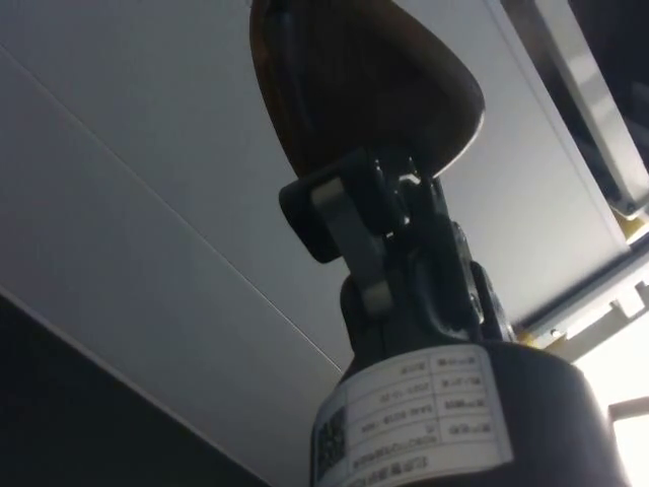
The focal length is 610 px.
How far off is pixel (116, 228) from whoever took this picture? Answer in m. Digits only.
1.44
Depth check: which is nearer the camera, pixel (634, 327) or pixel (139, 134)?
pixel (139, 134)
distance camera pixel (587, 247)
Answer in m. Digits only.
1.54
What's the range from the camera to pixel (528, 329)? Answer in m. Digits only.
1.66
Is pixel (156, 465) more in the foreground than pixel (269, 185)? True or false?
False.
Pixel (528, 329) and pixel (156, 465): distance? Answer in m. Digits only.
1.06
